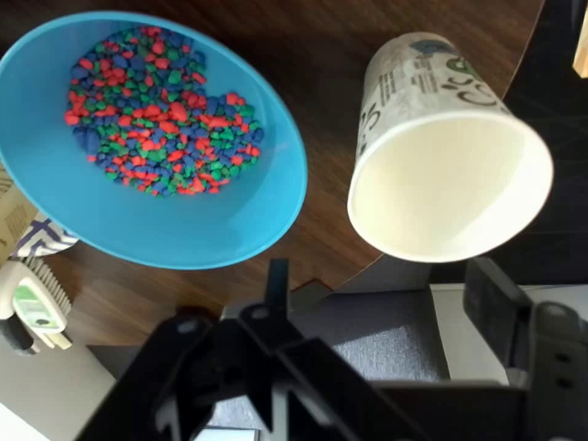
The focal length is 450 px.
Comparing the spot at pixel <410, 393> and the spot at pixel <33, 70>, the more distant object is the spot at pixel <33, 70>.
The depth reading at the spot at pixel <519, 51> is 10.3 inches.
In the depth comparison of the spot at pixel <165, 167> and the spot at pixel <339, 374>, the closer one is the spot at pixel <339, 374>.
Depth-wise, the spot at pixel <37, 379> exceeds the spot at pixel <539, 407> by 45.6 inches.
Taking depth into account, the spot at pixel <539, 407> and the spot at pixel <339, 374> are 1.4 inches apart.
